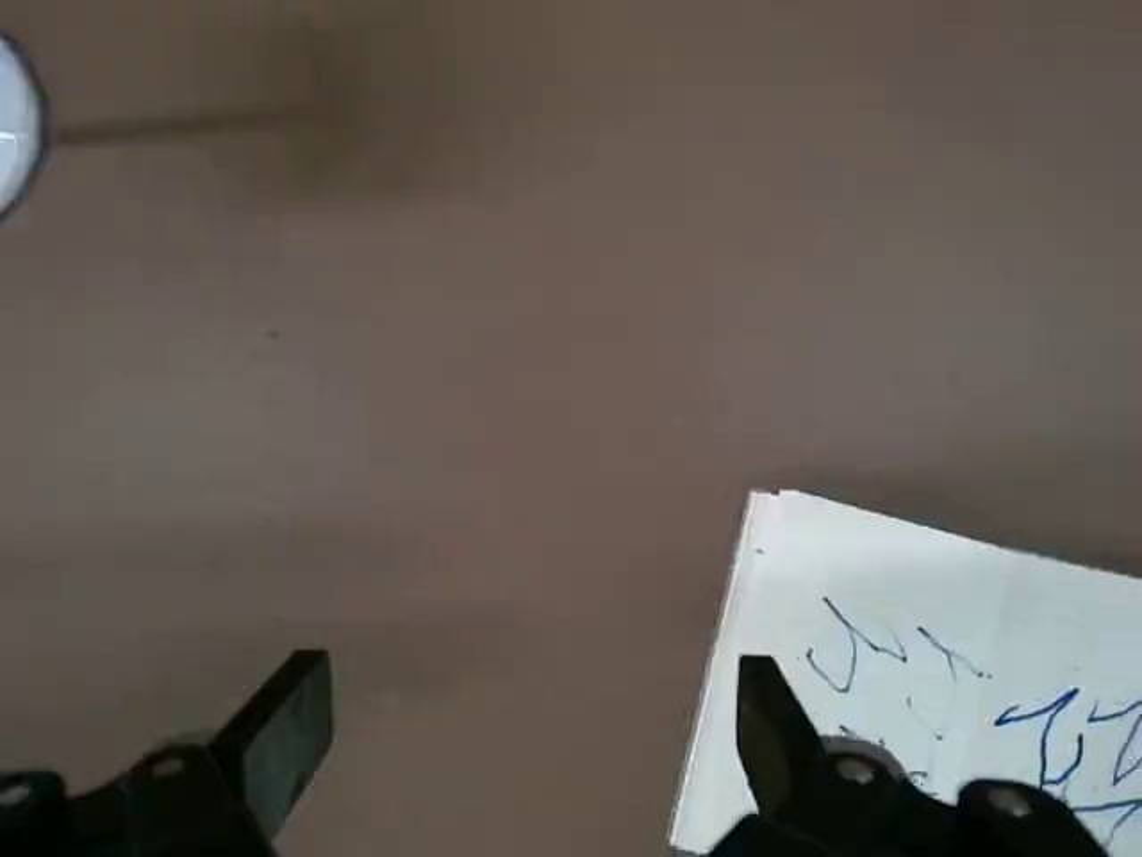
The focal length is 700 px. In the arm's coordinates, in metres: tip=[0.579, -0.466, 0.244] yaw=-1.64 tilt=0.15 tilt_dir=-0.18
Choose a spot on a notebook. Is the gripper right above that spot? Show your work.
Notebook: at (985, 659)
Where the gripper would land: (560, 535)
Error right in the picture ≈ 0.243 m
Error up in the picture ≈ -0.071 m
Picture right, in the arm's axes = (cos(yaw), sin(yaw)) = (cos(-1.64), sin(-1.64)) = (-0.069, -0.998)
Picture up, in the arm's axes = (-sin(yaw), cos(yaw)) = (0.998, -0.069)
Move = error right × picture right + error up × picture up = 0.243 × (-0.069, -0.998) + (-0.071) × (0.998, -0.069) = (-0.088, -0.238) m
Target = tip + move = (0.579, -0.466) + (-0.088, -0.238) = (0.491, -0.704) m
Length of the move = √((-0.088)² + (-0.238)²) = 0.254 m
Lined up (within 0.02 m)? 0.254 ≥ 0.02, so no
